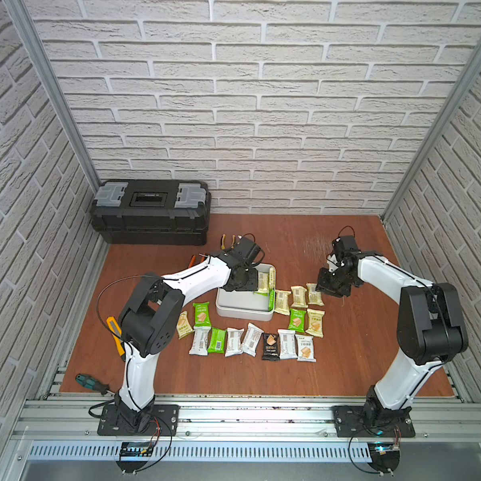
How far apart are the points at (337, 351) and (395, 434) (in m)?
0.233
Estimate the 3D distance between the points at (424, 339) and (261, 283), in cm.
54.2
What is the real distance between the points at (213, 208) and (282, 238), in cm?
32.2
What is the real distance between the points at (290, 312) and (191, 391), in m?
0.382
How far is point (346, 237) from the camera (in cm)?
81.2
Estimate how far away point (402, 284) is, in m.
0.555
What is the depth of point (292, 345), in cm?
87.2
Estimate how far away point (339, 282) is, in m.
0.827
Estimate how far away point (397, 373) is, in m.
0.592
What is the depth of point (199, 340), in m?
0.877
